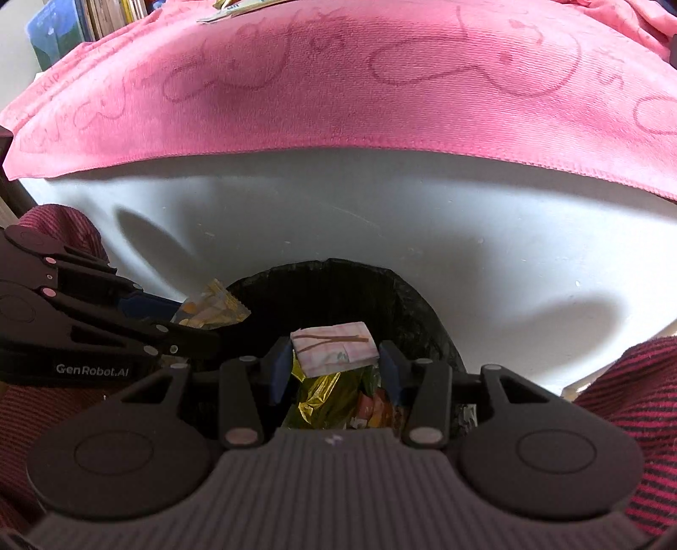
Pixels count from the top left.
Distance of point 127,184 from the lens in cm? Just the number.
33.1
What is the range offset of point 374,192 behind point 568,92 in cm? Just the number.
15.3
Along the viewing direction, how far away is point 497,69 in cm? Just the number.
10.5
